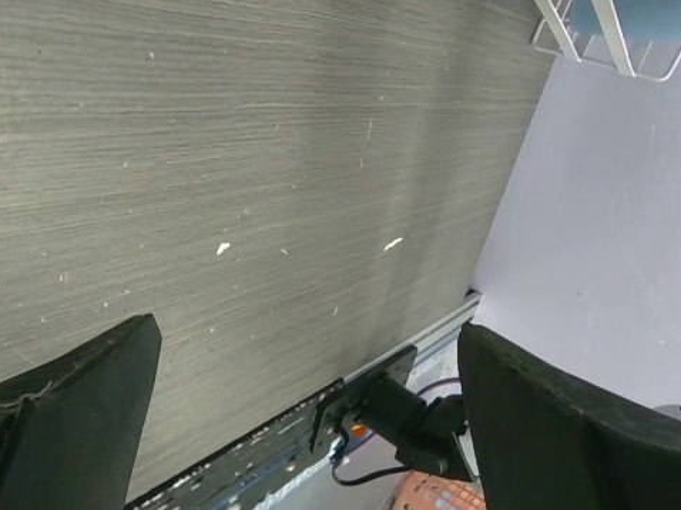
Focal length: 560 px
the point at column 14, row 466 observed depth - 74 mm
the point at column 173, row 20 observed depth - 254 mm
the point at column 235, row 507 observed depth - 514 mm
the point at column 299, row 402 observed depth - 538 mm
